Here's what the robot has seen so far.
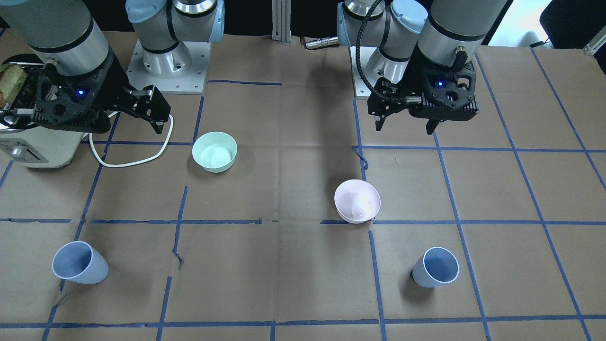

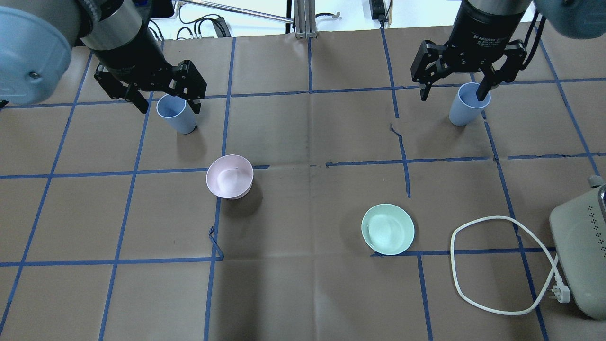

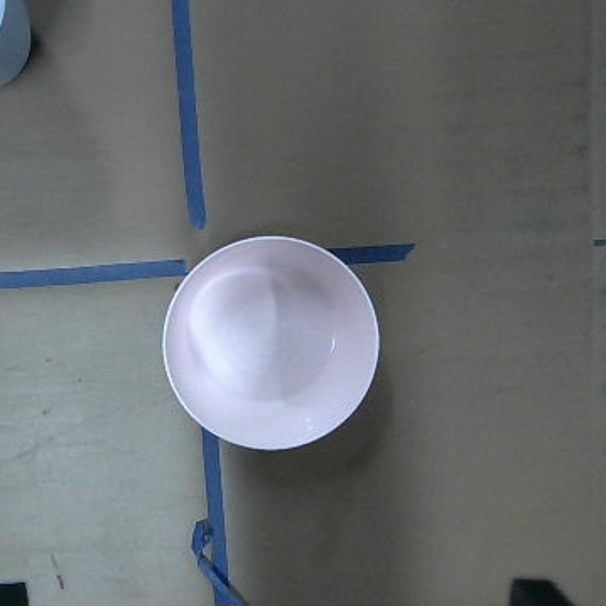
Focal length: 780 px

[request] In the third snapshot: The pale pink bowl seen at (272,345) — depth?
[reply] 473 millimeters.
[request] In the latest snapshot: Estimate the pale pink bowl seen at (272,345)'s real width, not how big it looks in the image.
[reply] 121 millimeters.
